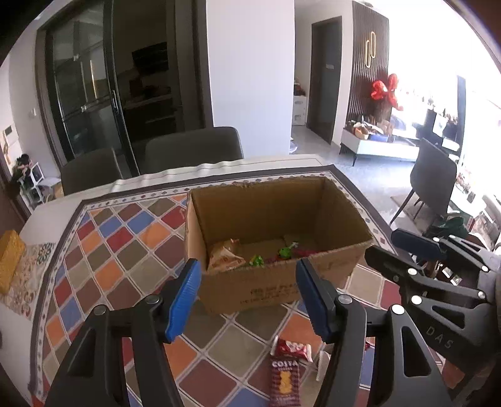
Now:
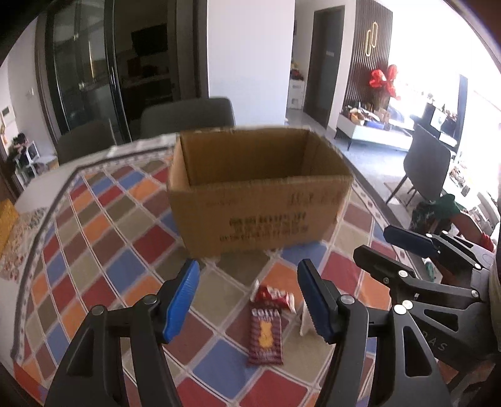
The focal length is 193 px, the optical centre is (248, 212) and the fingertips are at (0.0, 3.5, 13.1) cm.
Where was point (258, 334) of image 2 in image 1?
[278, 383]
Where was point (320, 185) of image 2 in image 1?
[339, 254]
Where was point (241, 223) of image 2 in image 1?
[262, 291]
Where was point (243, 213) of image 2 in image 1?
[264, 284]
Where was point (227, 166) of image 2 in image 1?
[242, 219]
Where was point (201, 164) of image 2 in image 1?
[215, 218]
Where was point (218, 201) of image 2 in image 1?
[239, 278]
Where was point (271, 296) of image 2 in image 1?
[290, 349]
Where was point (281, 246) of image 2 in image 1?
[298, 298]
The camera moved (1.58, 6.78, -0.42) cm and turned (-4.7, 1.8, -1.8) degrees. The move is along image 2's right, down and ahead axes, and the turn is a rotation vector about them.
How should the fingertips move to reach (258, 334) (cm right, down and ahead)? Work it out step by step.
In image 1: (278, 383)
Lens distortion: too large to triangulate
Depth by eye: about 21.5 cm
Right of the camera: about 1.4 cm
Down from the camera: about 15.9 cm
Offset = (right, down, depth) - fingertips = (1.4, 15.9, 21.5) - (0.0, 3.5, 13.1) = (1.4, 12.4, 8.4) cm
Would the fingertips close on that exact spot? no
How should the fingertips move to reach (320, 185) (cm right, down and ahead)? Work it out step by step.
In image 1: (339, 254)
Lens distortion: too large to triangulate
Depth by eye: about 21.4 cm
Right of the camera: about 8.5 cm
Down from the camera: about -3.3 cm
Offset = (right, down, depth) - fingertips = (8.5, -3.3, 21.4) - (0.0, 3.5, 13.1) = (8.5, -6.8, 8.3) cm
Would the fingertips close on that exact spot? no
